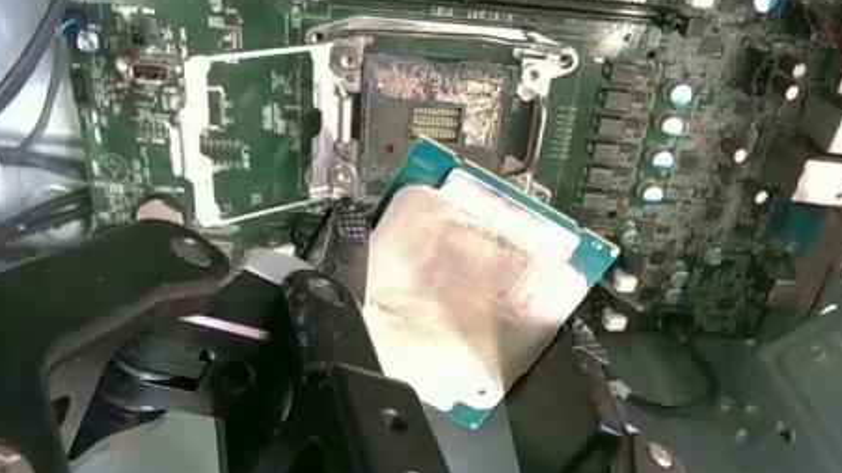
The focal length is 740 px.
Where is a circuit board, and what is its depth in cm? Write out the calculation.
Pixel: (608, 53)
Opposite edges: (82, 116), (801, 116)
Size in pixels = 801 - 82 = 719 px
Real size ≈ 28.6 cm
Depth = focal length × real size / size in pixels = 740 × 28.6 / 719 = 29.4 cm
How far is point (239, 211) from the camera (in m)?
0.318
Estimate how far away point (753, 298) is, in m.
0.336
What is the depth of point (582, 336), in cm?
14.7
